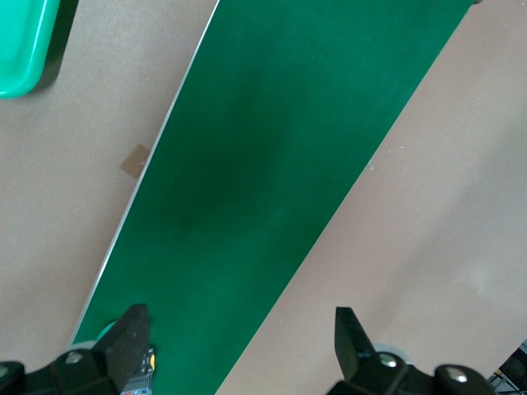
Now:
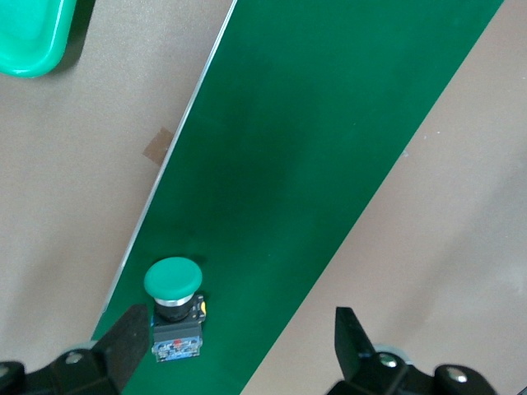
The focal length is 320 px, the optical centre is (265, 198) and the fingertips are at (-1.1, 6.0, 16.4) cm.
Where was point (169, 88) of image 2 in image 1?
[144, 107]
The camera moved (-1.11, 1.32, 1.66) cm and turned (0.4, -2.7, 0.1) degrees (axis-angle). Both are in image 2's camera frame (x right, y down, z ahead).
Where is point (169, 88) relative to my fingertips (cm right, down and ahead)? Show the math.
Match in image 1: (144, 107)
Lens distortion: small
Without the rotation = (144, 107) rotated by (-0.4, 2.7, -0.1) degrees = (161, 111)
Disparity in y = 111 - 88 = 23 px
Pixels from centre = 111 - 198 = -87 px
Depth = (focal length * move down - pixels from centre * move ahead) / disparity = (320 * 1.32 - (-87) * 1.66) / 23 = (422.4 - (-144.42)) / 23 = 566.82 / 23 = 24.6 cm
Right of the camera ≈ -7.5 cm
Down from the camera ≈ -8.6 cm
From the fingertips = (right, down, depth) - fingertips = (-7.5, -8.6, 24.6) - (-1.1, 6.0, 16.4) = (-6.4, -14.6, 8.2) cm
Would the fingertips close on that exact spot? no
